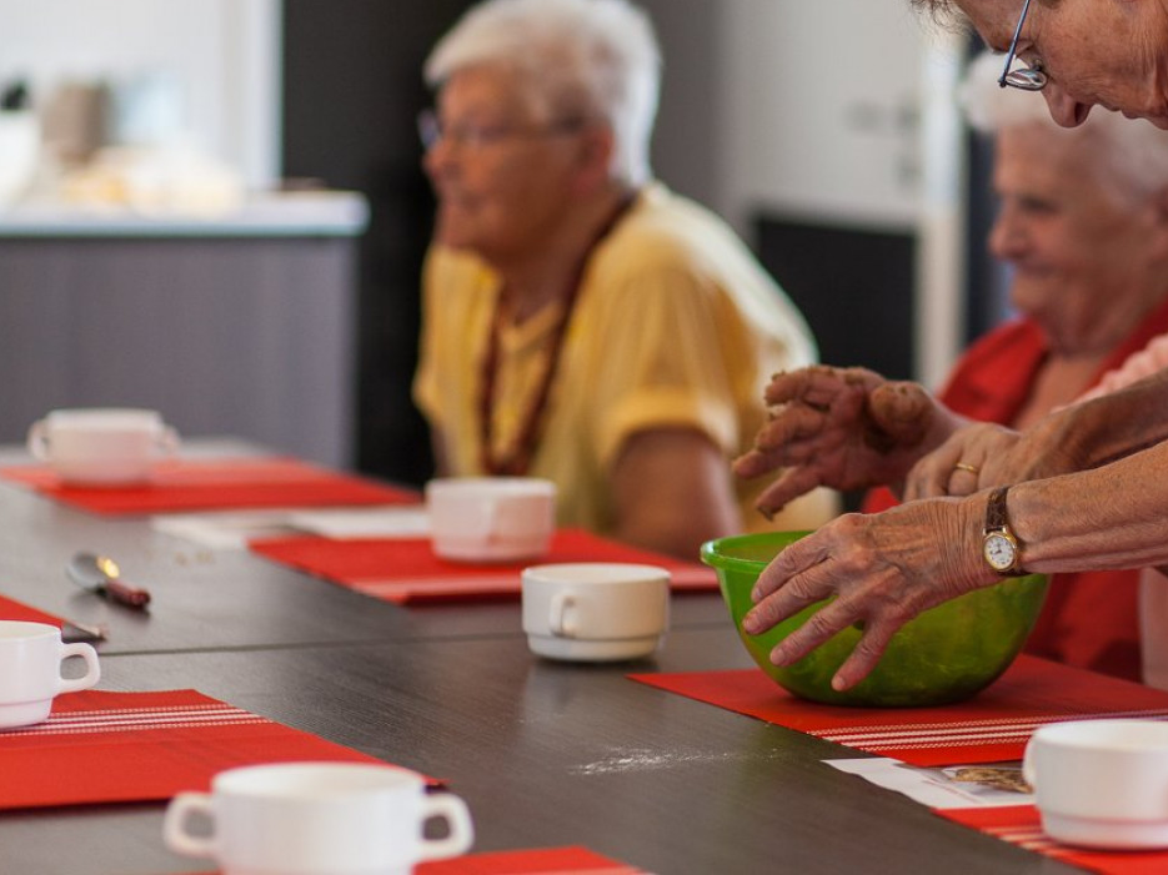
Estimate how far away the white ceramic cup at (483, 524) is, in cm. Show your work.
Edges: (427, 520), (555, 520)
True size ~ 9.8 cm
Apparent size = 555 - 427 = 128 px
Focal length ~ 5600 px
Depth = focal length * true size / apparent size = 5600 * 9.8 / 128 = 428.8 cm
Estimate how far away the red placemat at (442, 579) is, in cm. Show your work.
Edges: (250, 544), (716, 588)
True size ~ 35.9 cm
Apparent size = sqrt((716 - 250)**2 + (588 - 544)**2) = 468 px
Depth = focal length * true size / apparent size = 5600 * 35.9 / 468 = 429.6 cm
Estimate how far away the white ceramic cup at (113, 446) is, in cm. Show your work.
Edges: (28, 446), (179, 446)
True size ~ 13.1 cm
Apparent size = 179 - 28 = 151 px
Depth = focal length * true size / apparent size = 5600 * 13.1 / 151 = 485.8 cm
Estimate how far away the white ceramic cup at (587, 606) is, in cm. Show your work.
Edges: (522, 612), (669, 612)
True size ~ 10.1 cm
Apparent size = 669 - 522 = 147 px
Depth = focal length * true size / apparent size = 5600 * 10.1 / 147 = 384.8 cm
